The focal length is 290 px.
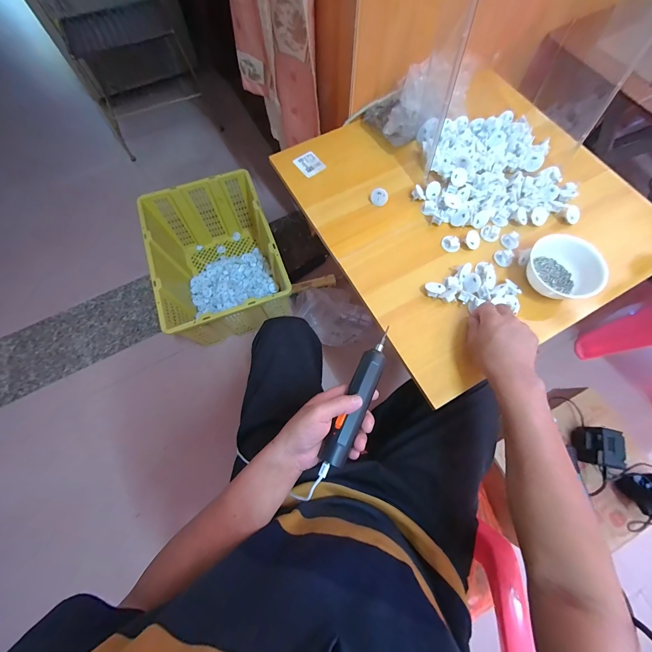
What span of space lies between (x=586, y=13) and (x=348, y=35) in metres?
0.61

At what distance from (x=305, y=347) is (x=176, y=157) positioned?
136.4cm

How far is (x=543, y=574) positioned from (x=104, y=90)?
2.01m

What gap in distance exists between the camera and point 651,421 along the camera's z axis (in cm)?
88.6

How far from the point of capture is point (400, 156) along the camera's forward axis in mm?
617

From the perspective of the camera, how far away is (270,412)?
0.51 meters

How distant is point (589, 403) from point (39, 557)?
1.49 metres

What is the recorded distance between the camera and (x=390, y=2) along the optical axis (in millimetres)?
501

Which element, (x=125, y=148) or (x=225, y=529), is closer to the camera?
(x=225, y=529)

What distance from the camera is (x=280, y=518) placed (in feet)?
1.24

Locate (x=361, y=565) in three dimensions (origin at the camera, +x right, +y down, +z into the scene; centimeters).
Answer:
(3.9, 26.5, 32.3)

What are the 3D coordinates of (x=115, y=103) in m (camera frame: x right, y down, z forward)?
(-0.956, -1.007, 1.324)

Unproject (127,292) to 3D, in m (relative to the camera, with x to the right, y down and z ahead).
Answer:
(-0.713, -0.121, 1.049)

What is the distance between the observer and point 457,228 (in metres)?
0.55

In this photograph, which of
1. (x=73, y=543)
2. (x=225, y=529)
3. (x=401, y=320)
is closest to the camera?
(x=225, y=529)

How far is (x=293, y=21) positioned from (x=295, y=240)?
0.62 m

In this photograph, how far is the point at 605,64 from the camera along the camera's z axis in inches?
28.38

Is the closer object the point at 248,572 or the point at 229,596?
the point at 229,596

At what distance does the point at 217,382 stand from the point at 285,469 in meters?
0.72

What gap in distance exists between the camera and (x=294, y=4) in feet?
1.82

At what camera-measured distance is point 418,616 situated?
278mm

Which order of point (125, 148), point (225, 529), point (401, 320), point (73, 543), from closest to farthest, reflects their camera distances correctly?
point (225, 529) < point (401, 320) < point (73, 543) < point (125, 148)

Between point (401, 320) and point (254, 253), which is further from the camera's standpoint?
point (254, 253)
